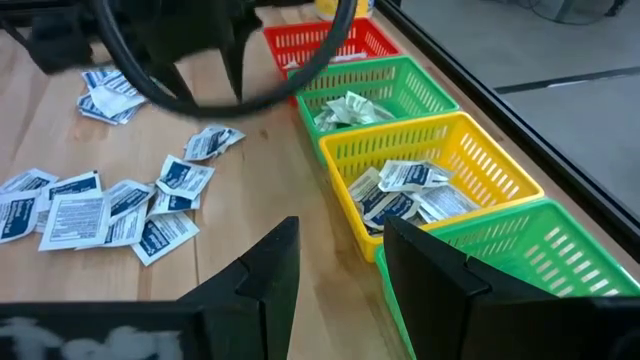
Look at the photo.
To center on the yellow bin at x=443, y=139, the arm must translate right.
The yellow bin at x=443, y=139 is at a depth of 332mm.
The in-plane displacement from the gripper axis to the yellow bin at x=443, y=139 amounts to 117mm to the right and 23mm down.
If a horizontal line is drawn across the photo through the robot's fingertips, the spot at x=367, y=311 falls below it.
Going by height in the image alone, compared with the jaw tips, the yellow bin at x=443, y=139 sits higher.
